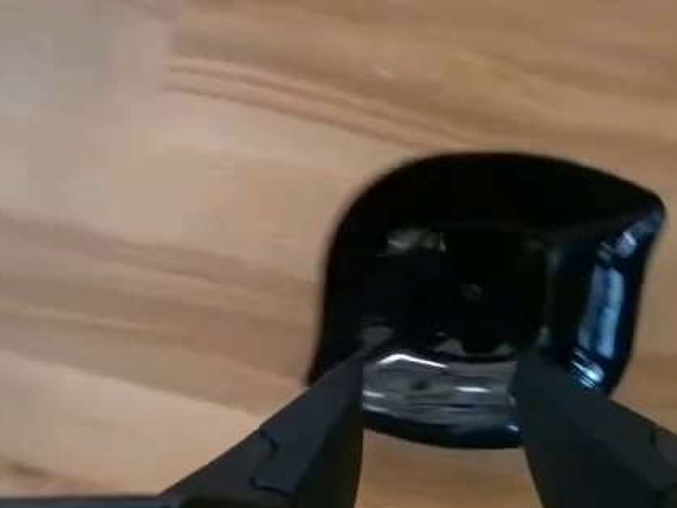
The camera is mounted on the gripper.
left or right for the black squarish plate located at <494, 276>
=> right
How far does the black squarish plate located at <494, 276> lie from the point of view of this shot? I need it in inches. Digits only.
=> 6.1
